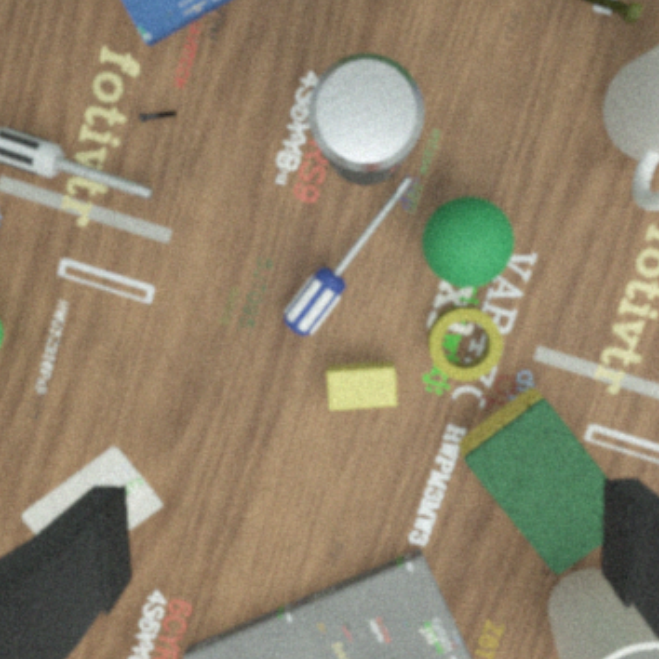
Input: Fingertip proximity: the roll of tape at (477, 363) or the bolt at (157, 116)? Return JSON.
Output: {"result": "roll of tape"}
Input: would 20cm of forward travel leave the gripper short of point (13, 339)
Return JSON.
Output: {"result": true}
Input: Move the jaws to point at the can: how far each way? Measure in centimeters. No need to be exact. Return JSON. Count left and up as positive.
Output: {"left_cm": 0, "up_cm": 12}
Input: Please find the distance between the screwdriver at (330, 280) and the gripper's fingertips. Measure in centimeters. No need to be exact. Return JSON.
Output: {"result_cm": 27}
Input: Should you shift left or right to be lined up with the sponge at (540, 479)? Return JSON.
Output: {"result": "right"}
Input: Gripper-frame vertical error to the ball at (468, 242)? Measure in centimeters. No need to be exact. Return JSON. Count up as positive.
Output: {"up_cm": 6}
